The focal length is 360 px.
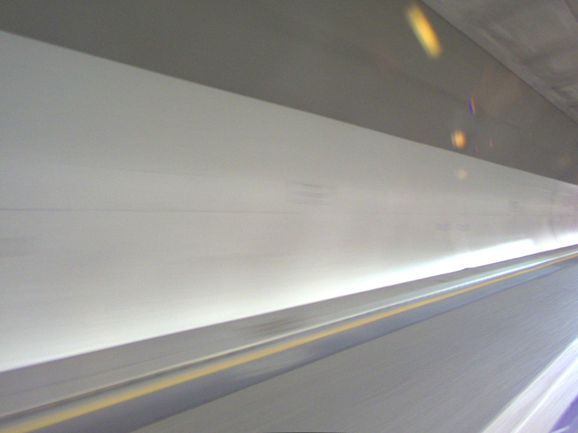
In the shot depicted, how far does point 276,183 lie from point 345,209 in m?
1.62

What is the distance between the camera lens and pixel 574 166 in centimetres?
1603

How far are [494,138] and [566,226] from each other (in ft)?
33.5

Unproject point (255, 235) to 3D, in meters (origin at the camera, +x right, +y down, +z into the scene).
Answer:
(-0.49, 0.27, 5.27)

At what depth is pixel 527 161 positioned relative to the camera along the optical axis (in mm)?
12272

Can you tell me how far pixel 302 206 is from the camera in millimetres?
5941

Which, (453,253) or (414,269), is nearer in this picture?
(414,269)

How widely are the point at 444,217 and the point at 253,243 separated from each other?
19.0ft

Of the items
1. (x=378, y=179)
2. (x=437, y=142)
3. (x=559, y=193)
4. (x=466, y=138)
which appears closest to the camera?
(x=378, y=179)

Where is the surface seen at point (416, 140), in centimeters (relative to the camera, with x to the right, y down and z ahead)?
(283, -163, 781)

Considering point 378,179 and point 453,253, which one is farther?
point 453,253

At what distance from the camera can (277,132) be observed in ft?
18.0

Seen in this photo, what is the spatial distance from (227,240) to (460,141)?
6922mm

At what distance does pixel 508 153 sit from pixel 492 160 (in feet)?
3.36

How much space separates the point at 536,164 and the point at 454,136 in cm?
678

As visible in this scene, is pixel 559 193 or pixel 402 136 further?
pixel 559 193

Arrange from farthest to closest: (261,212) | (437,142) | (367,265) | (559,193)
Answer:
(559,193)
(437,142)
(367,265)
(261,212)

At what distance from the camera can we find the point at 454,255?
350 inches

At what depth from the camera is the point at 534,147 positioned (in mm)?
12093

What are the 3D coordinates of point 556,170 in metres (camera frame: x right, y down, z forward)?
(11.38, -1.87, 14.73)

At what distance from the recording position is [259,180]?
541 centimetres

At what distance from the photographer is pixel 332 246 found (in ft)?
20.5

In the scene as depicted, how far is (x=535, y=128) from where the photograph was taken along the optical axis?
11376 mm
